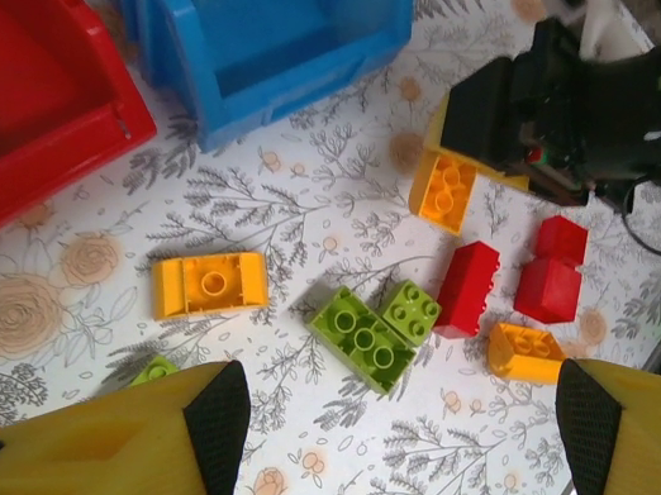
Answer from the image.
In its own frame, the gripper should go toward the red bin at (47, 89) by 0.20 m left and 0.01 m up.
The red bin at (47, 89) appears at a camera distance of 0.28 m.
